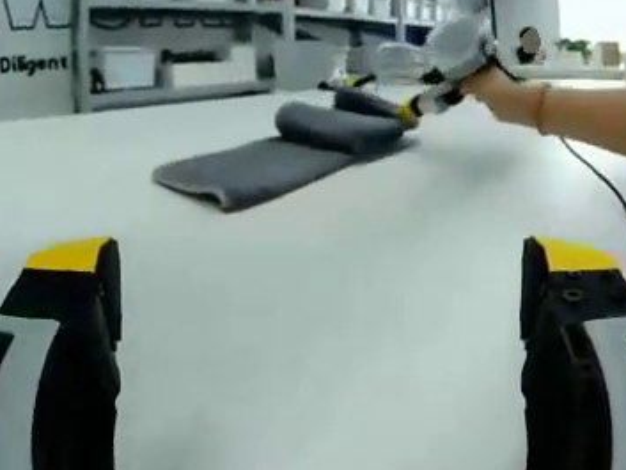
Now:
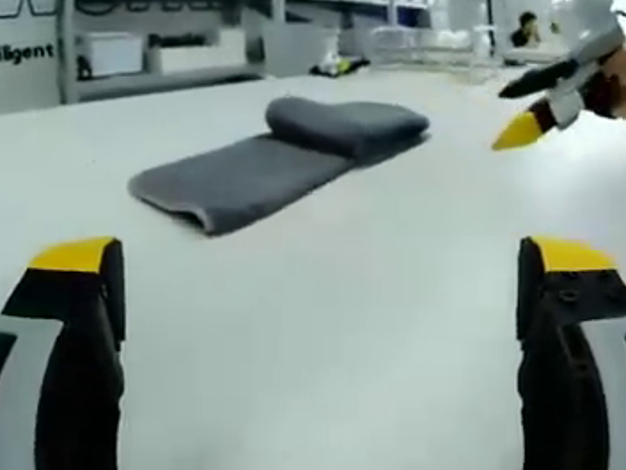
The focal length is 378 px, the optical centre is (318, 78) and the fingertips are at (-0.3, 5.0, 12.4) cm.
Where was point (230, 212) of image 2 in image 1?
[244, 194]
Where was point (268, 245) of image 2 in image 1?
[276, 231]
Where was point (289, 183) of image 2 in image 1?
[298, 172]
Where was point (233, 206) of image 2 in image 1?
[247, 189]
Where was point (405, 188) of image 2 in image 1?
[406, 183]
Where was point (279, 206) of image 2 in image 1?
[289, 189]
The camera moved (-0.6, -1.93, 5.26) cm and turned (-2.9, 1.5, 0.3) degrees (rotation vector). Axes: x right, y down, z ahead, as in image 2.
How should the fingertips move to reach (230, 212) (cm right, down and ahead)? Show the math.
Match in image 1: (244, 194)
Lens distortion: too large to triangulate
Estimated depth ≈ 29.2 cm
Right of the camera ≈ -7.3 cm
Down from the camera ≈ 11.1 cm
Offset = (right, down, depth) - fingertips = (-7.3, 11.1, 29.2) - (-0.3, 5.0, 12.4) = (-7.0, 6.1, 16.8) cm
Between the fingers? no
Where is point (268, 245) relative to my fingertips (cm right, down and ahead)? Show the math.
Match in image 1: (276, 231)
Lens distortion: too large to triangulate
Estimated depth ≈ 26.8 cm
Right of the camera ≈ -3.8 cm
Down from the camera ≈ 12.8 cm
Offset = (right, down, depth) - fingertips = (-3.8, 12.8, 26.8) - (-0.3, 5.0, 12.4) = (-3.5, 7.8, 14.4) cm
Between the fingers? no
